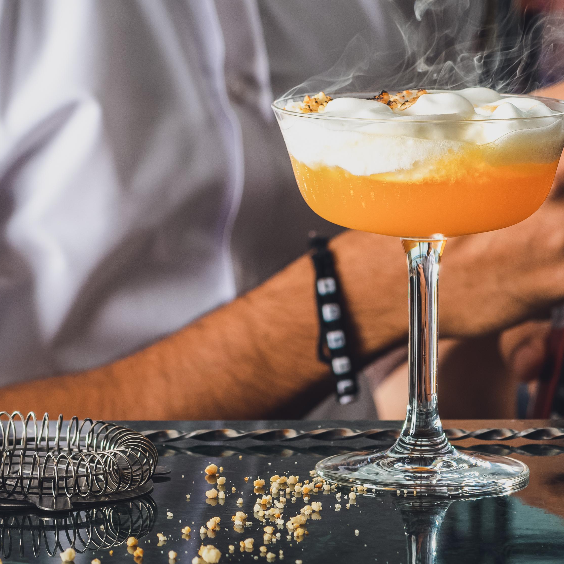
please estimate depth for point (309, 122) 57.5 cm
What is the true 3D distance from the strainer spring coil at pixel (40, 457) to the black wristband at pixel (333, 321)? 26.3 cm
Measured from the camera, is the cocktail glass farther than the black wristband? No
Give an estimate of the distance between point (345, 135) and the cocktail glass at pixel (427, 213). 4.0 cm
